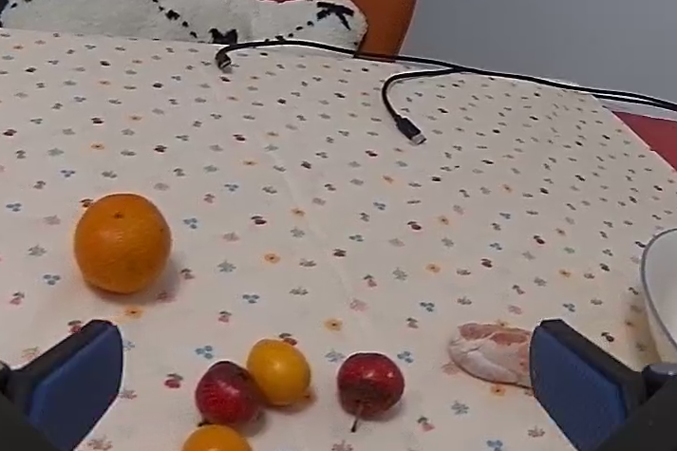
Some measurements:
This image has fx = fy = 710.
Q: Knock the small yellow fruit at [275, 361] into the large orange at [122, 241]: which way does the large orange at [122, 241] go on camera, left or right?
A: left
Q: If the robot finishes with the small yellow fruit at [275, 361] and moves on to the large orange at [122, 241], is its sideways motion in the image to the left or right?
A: left
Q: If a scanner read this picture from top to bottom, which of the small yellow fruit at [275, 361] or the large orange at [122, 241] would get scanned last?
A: the small yellow fruit
